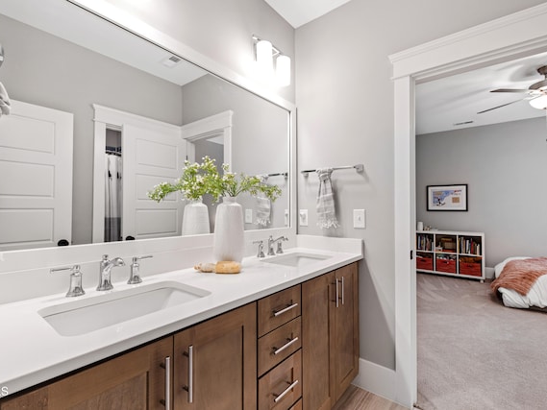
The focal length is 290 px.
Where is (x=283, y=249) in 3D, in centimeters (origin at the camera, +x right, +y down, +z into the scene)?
(8, 33, 217)

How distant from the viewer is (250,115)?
78.4 inches

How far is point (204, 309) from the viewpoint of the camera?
36.2 inches

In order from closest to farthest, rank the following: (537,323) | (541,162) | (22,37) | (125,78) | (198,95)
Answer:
(22,37), (125,78), (198,95), (537,323), (541,162)

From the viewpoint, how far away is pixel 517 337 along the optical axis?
259 cm

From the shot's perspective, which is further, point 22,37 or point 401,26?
point 401,26

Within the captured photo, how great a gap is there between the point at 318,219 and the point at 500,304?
3033 mm

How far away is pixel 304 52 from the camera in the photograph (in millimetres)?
2304

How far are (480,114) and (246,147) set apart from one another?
427 centimetres

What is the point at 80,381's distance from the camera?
66 cm

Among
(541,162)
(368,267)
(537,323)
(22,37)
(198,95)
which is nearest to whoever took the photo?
(22,37)

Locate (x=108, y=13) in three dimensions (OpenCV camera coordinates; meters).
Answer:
(-0.69, -0.80, 1.25)

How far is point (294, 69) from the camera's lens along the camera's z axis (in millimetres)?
2358

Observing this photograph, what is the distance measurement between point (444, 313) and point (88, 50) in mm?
3822

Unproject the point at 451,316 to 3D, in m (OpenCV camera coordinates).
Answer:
(1.95, 1.22, 3.10)

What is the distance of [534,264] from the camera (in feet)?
12.0

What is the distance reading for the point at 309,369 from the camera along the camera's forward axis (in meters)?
1.41

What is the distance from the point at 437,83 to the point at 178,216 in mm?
3293

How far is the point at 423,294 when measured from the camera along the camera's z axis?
395cm

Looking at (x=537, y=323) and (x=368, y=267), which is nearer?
(x=368, y=267)

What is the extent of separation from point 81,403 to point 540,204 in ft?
19.9

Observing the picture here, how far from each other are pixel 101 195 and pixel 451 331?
122 inches

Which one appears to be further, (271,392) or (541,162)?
(541,162)
